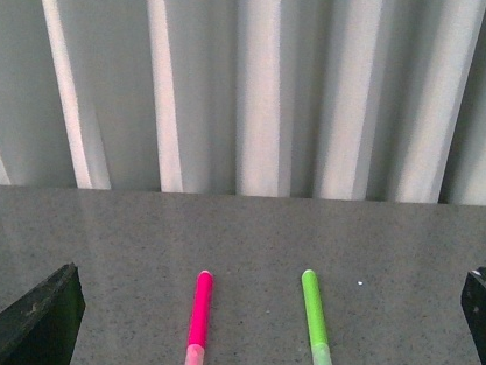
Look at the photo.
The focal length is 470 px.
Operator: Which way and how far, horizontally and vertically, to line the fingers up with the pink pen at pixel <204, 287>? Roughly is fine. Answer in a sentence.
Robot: To point right at the pink pen at pixel <204, 287>, I need to shift 32 millimetres to the left and 265 millimetres down.
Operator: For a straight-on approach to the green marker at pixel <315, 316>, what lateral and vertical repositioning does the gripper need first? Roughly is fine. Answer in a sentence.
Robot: Aiming the tool tip at the green marker at pixel <315, 316> without moving forward requires 75 millimetres to the right and 264 millimetres down.
